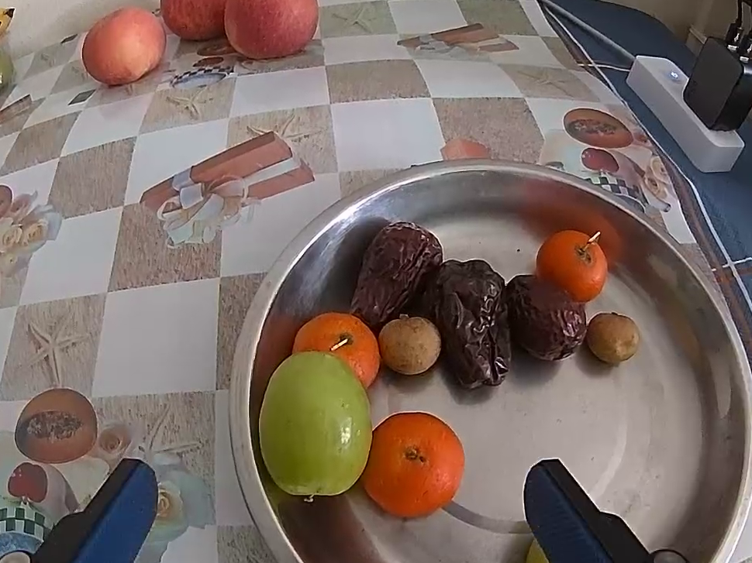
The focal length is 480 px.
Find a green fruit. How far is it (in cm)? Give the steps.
Location: (315, 427)
Endpoints: (315, 351), (315, 494)
Size in the image = 494 - 351 = 143 px
Actual size ≈ 4.7 cm
Depth = focal length * actual size / size in the image = 480 * 4.7 / 143 = 15.8 cm
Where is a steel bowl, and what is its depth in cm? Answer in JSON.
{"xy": [656, 434], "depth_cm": 18.1}
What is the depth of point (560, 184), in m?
0.213
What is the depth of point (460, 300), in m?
0.186
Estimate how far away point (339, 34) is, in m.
0.345
